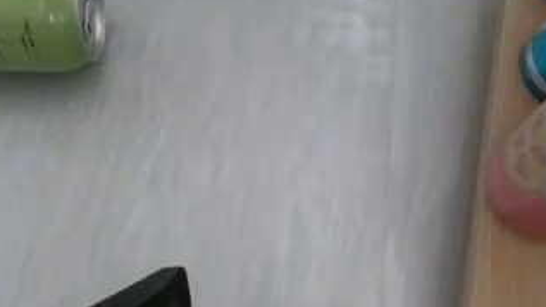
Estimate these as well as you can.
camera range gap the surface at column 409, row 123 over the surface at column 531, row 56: 5.8 cm.
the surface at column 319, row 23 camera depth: 38.0 cm.
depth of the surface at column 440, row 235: 33.6 cm.
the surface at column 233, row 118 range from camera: 35.6 cm.
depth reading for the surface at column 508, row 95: 31.4 cm.
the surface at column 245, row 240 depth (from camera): 33.2 cm.
